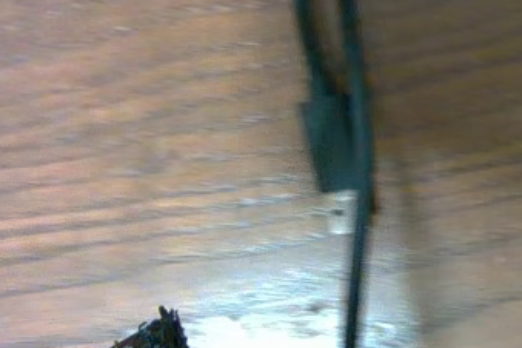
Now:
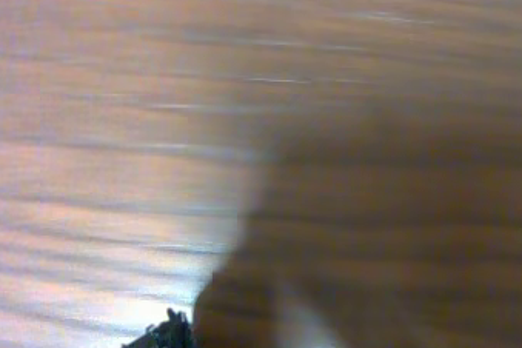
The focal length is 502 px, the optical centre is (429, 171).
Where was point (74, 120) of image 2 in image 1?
out of view
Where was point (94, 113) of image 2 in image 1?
out of view
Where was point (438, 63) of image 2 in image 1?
out of view
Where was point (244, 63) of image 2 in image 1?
out of view
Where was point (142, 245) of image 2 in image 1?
out of view
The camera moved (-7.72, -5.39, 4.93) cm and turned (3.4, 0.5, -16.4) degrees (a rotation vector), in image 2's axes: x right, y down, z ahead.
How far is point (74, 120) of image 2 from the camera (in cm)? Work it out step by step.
In image 1: out of view, so can't triangulate
Depth ≈ 10.1 cm
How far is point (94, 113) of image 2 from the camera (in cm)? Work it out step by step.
In image 1: out of view, so can't triangulate
Depth ≈ 10.0 cm
